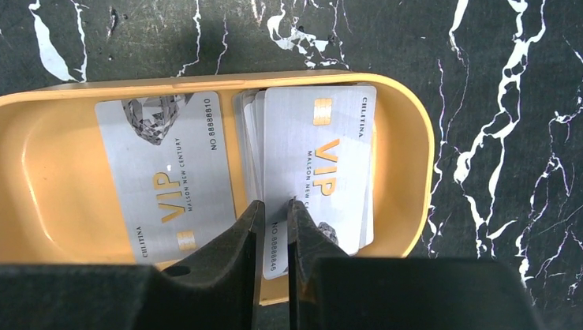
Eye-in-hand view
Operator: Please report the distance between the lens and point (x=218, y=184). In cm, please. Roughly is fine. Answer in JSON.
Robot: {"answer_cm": 17}
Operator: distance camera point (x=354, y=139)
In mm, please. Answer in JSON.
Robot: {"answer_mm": 149}
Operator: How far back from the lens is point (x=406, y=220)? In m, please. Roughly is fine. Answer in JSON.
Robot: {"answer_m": 0.17}
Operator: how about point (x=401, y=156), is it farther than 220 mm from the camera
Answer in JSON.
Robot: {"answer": false}
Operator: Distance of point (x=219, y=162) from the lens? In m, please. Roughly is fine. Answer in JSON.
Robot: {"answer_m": 0.17}
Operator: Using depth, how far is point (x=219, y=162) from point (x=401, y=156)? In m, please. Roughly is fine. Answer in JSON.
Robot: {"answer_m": 0.09}
